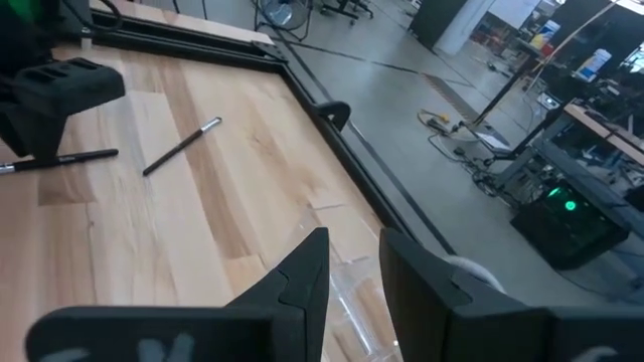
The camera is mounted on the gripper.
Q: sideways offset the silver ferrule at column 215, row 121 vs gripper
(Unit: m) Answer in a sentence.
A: The left/right gap between the gripper fingers and the silver ferrule at column 215, row 121 measures 0.156 metres left.
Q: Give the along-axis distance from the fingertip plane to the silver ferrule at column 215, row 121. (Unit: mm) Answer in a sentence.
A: Along the gripper's pointing direction, the silver ferrule at column 215, row 121 lies ahead of the fingertips by 346 millimetres.
